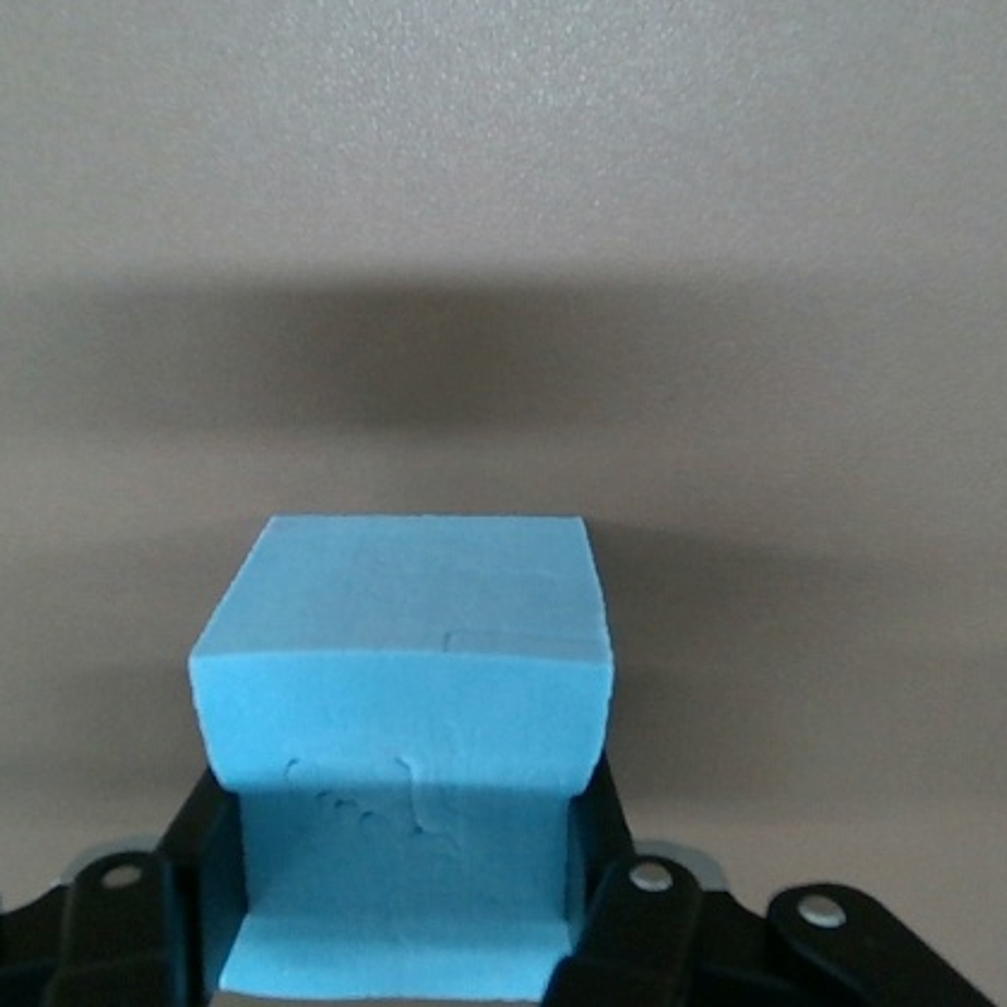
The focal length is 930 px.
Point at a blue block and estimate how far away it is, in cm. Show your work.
Location: (400, 676)
Edge pixels: (210, 758), (597, 758)
Size in the image = 597 − 210 = 387 px
Actual size ≈ 5.5 cm
Depth = focal length × actual size ÷ size in the image = 930 × 5.5 ÷ 387 = 13.2 cm
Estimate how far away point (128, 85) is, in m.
0.155
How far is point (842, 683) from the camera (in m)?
0.187
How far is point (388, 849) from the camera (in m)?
0.135
